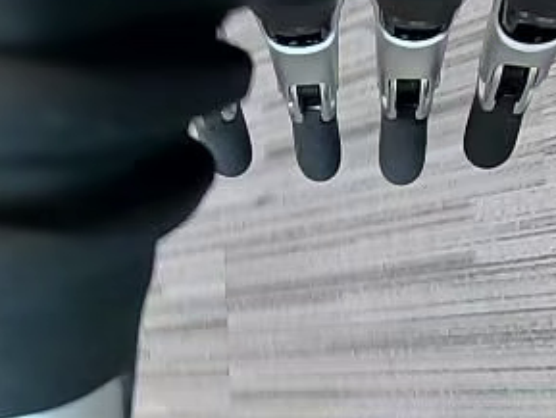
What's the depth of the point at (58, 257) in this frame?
64 mm
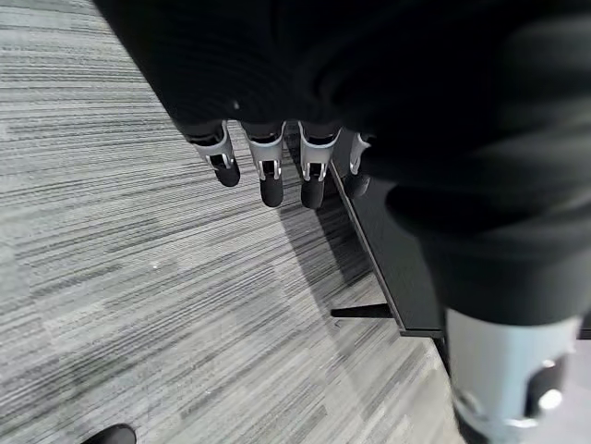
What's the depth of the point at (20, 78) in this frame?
536 mm
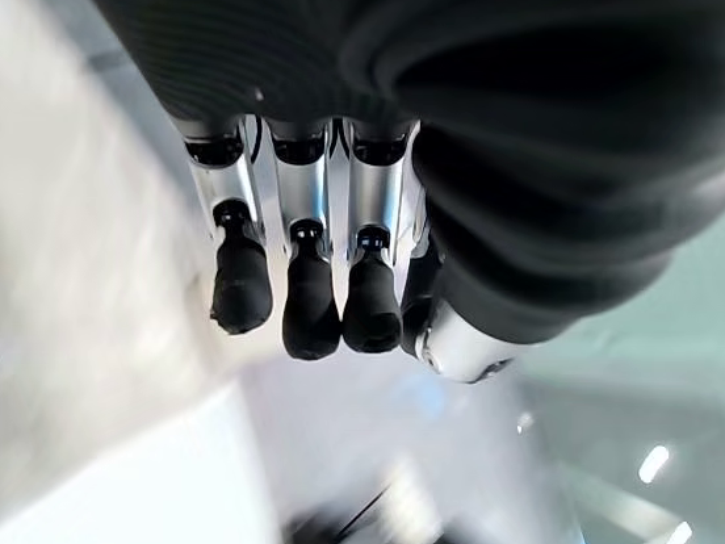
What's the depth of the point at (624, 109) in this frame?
47 mm
